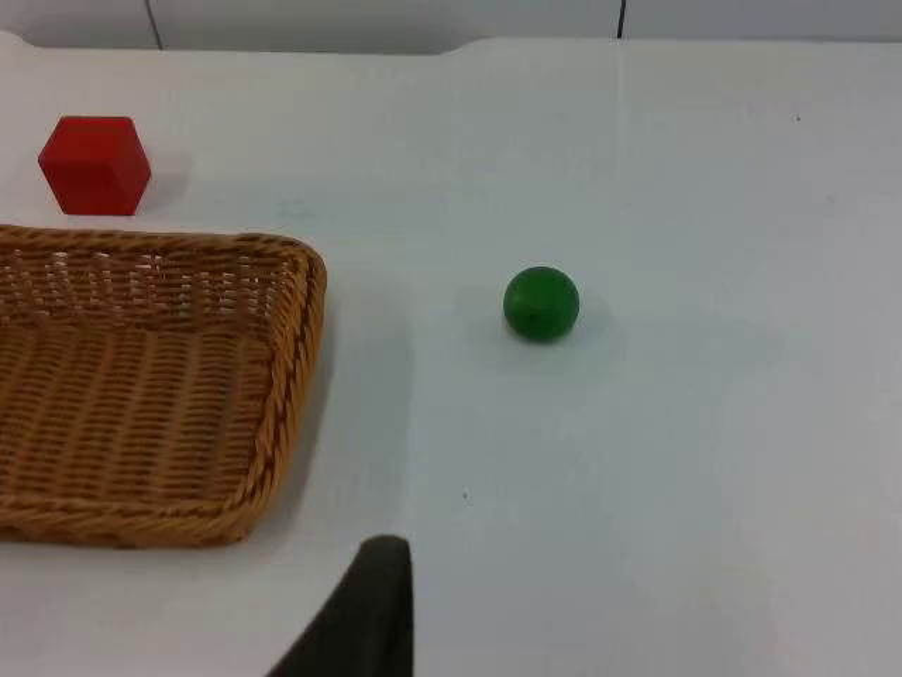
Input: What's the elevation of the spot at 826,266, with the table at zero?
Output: 0.0 centimeters
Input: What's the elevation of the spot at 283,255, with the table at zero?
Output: 5.7 centimeters
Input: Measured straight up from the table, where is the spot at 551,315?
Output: 2.8 centimeters
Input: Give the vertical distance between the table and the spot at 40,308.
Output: 2.0 centimeters
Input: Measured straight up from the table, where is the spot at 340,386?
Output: 0.0 centimeters
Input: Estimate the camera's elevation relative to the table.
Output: 38.5 centimeters
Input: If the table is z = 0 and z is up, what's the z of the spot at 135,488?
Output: 1.5 centimeters
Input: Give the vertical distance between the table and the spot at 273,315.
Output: 2.3 centimeters
